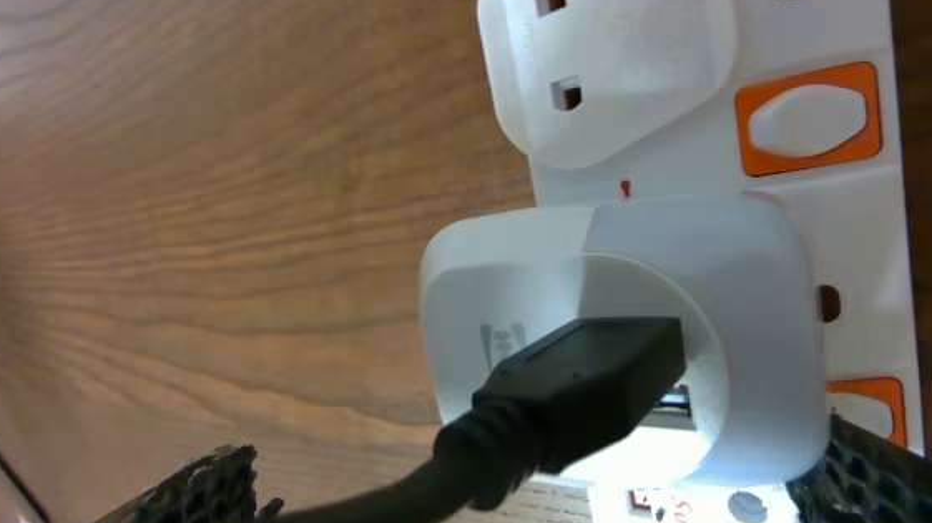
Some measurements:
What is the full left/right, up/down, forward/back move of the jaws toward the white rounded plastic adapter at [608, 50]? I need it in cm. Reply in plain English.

Relative to the jaws and in their own frame, the white rounded plastic adapter at [608, 50] is 2.0 centimeters to the right, 6.8 centimeters up and 3.8 centimeters forward.

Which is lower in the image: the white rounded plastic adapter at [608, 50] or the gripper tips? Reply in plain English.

In the image, the gripper tips appear lower than the white rounded plastic adapter at [608, 50].

